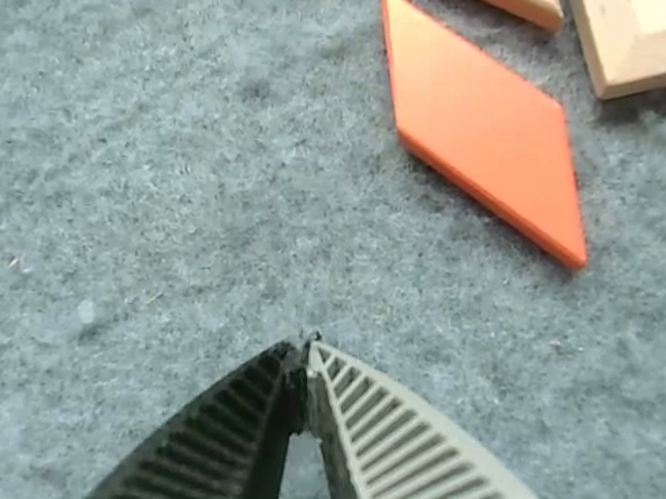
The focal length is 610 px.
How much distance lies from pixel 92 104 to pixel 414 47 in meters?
0.083

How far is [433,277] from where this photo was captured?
13.8cm

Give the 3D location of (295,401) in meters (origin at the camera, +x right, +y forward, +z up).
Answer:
(-0.007, 0.122, -0.030)

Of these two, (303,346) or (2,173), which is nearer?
(303,346)

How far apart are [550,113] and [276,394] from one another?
80 mm

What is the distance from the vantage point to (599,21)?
12.9 cm

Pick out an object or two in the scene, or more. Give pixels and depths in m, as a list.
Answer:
- orange parallelogram (485,138): 0.130 m

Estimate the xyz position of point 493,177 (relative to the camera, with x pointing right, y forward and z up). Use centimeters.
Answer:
(3.3, 12.9, 1.5)

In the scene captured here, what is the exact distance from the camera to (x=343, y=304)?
0.461 feet

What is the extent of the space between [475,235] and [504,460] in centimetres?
4.9

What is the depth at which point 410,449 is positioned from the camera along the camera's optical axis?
0.094 metres

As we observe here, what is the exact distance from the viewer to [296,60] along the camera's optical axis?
15.0 centimetres

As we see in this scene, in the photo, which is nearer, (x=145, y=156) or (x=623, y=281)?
(x=623, y=281)

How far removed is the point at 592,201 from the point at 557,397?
4.3 cm

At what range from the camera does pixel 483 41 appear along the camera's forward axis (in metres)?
0.142

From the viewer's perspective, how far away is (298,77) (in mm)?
150

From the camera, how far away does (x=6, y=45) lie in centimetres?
16.6
